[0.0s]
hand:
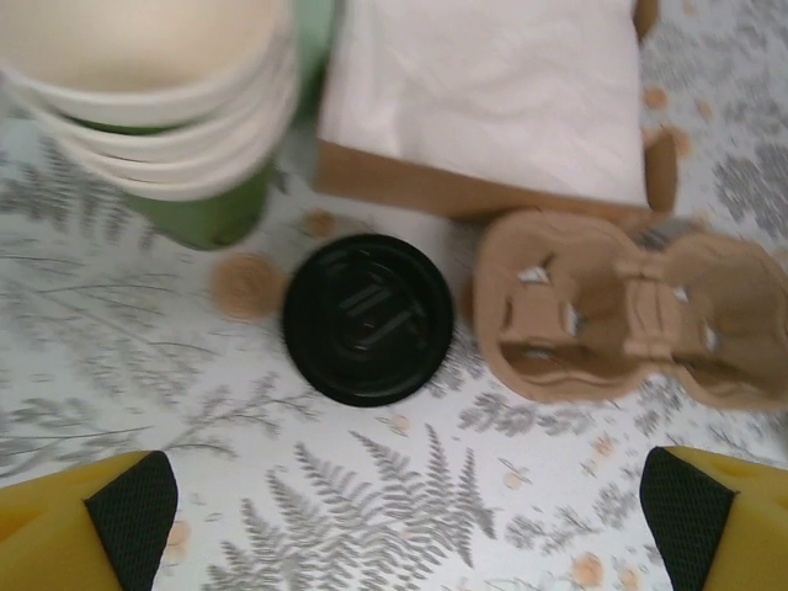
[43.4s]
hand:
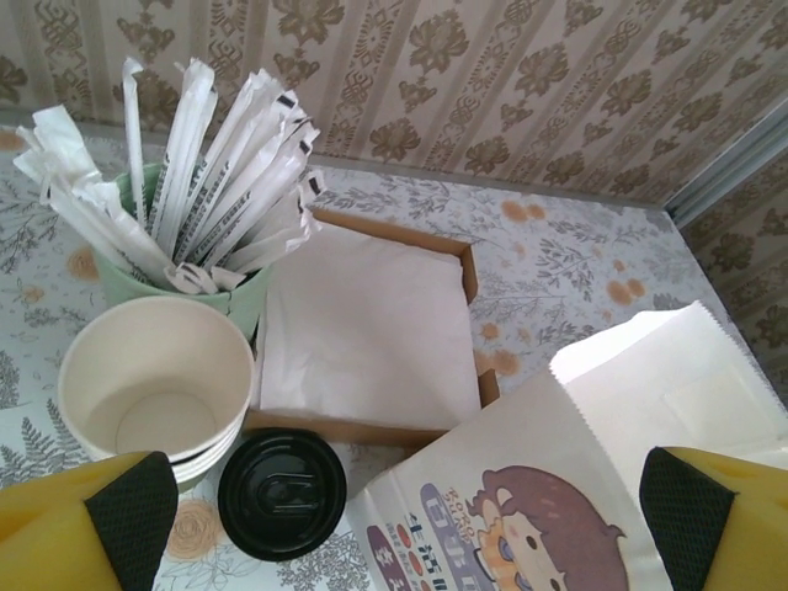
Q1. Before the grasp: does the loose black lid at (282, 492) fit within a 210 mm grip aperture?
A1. Yes

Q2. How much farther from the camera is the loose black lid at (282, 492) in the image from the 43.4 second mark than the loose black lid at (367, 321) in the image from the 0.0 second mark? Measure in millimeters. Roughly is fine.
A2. 92 mm

